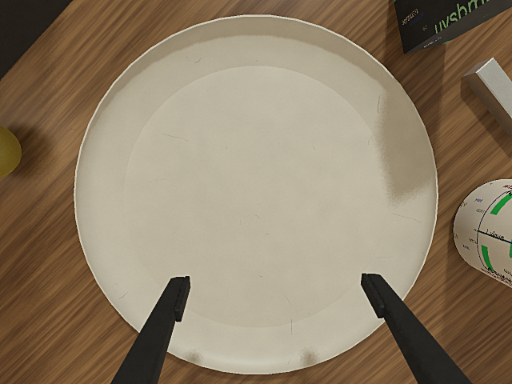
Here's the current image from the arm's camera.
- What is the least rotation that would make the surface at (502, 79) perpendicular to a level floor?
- about 90 deg
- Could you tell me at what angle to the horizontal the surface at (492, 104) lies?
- about 90 deg
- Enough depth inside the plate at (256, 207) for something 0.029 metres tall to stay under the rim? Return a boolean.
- false
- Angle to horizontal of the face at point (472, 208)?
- about 90 deg
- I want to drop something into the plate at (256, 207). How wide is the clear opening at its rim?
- about 0.256 metres
